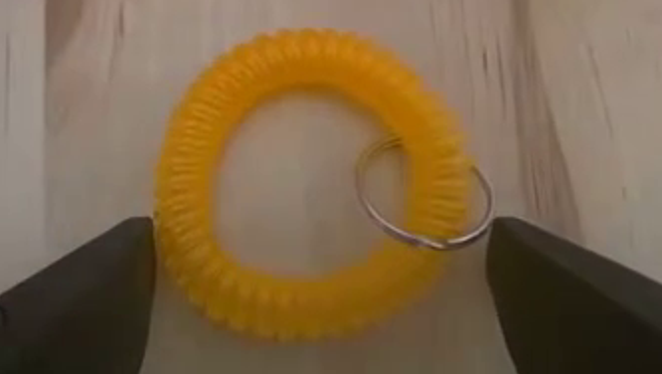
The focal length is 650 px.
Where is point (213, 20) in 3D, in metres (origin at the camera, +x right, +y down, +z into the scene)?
(-0.022, -0.032, 0.119)

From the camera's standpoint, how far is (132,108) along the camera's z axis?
0.375 feet

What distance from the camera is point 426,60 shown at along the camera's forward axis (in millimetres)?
122

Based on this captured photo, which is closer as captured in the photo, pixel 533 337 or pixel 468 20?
pixel 533 337

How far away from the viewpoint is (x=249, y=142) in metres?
0.115

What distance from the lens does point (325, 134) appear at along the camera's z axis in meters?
0.117

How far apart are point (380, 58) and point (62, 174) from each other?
6.1 cm

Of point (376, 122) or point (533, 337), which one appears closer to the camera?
point (533, 337)

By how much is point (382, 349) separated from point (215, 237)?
0.034 m

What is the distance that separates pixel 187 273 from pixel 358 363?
32mm

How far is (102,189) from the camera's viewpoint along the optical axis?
4.37 inches

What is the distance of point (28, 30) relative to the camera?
0.376ft

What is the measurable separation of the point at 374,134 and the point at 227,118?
0.088ft

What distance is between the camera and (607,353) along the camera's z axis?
81 mm

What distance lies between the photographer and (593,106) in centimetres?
12.5

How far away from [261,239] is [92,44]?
0.048 meters

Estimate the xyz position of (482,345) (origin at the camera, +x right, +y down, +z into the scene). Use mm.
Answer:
(25, 27, 114)

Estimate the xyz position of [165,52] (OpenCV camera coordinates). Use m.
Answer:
(-0.031, -0.025, 0.117)

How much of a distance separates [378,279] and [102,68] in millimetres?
63

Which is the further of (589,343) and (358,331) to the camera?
(358,331)

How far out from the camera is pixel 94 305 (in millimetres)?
75
